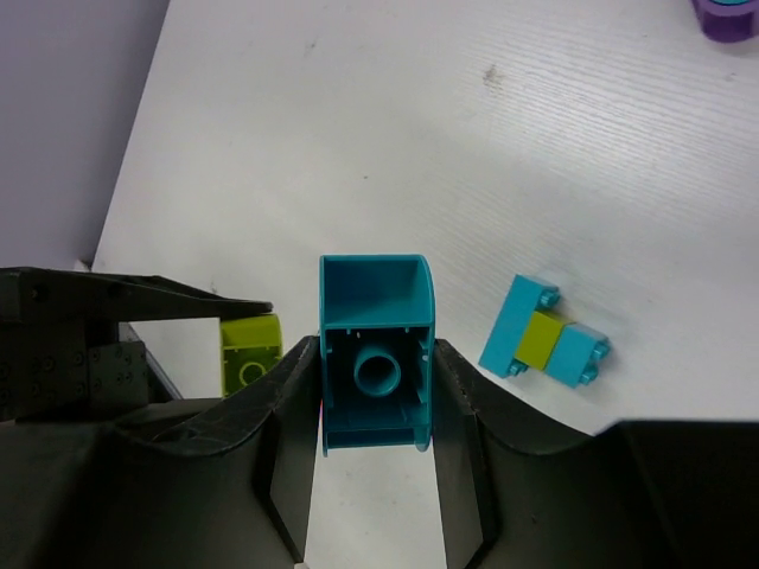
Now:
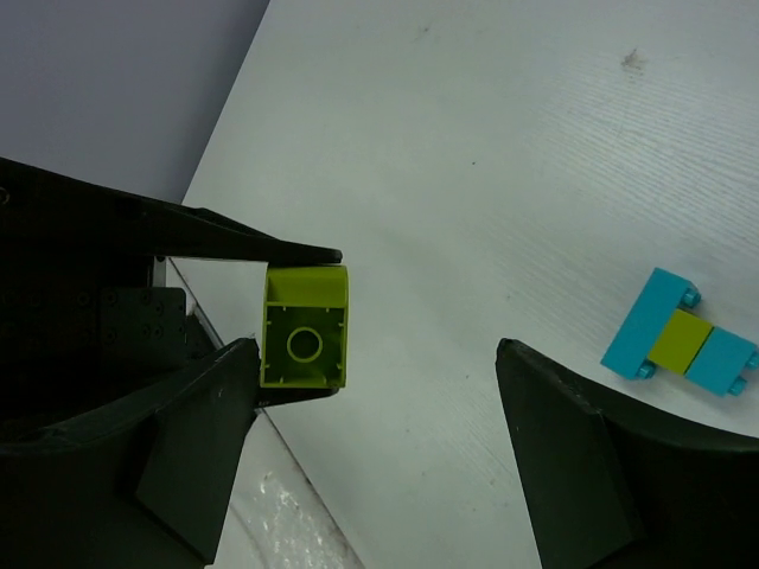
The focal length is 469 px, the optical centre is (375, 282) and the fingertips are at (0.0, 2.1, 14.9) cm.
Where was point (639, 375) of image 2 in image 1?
[510, 372]
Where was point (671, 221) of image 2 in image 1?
[534, 225]
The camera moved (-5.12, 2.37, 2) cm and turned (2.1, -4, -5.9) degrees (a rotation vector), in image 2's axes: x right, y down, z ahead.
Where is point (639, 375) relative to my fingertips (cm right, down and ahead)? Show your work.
Match in image 1: (510, 372)
Lens distortion: small
With the camera's turn undone = (510, 372) rotated by (-2.1, 4, 5.9) degrees = (536, 408)
Parallax in x = 536 - 639 = -103 px
Pixels from centre = 536 - 375 = 161 px
Depth = (focal length * move right - pixels from centre * move ahead) / parallax = (469 * (-5.12) - 161 * 2) / (-103) = (-2401.28 - 322) / (-103) = -2723.28 / (-103) = 26.4 cm
Right of the camera ≈ 15.1 cm
Down from the camera ≈ 5.3 cm
From the fingertips = (right, down, depth) - fingertips = (15.1, 5.3, 26.4) - (0.0, 2.1, 14.9) = (15.1, 3.2, 11.5) cm
Between the fingers? no
